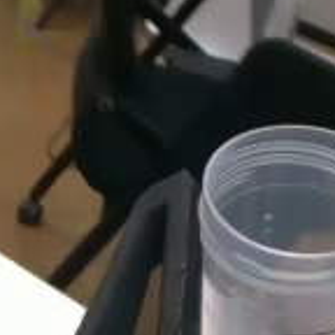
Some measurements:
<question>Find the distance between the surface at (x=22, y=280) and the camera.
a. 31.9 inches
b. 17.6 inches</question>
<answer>b</answer>
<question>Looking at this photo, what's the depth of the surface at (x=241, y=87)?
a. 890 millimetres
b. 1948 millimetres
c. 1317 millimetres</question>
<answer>a</answer>
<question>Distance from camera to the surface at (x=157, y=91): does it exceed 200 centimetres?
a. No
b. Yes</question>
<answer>a</answer>
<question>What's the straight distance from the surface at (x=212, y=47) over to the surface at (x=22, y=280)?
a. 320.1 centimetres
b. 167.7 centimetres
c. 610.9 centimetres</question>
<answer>b</answer>
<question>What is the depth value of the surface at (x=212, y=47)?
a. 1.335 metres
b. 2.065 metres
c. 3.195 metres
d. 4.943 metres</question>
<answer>b</answer>
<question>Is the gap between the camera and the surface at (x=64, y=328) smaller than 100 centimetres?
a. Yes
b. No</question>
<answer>a</answer>
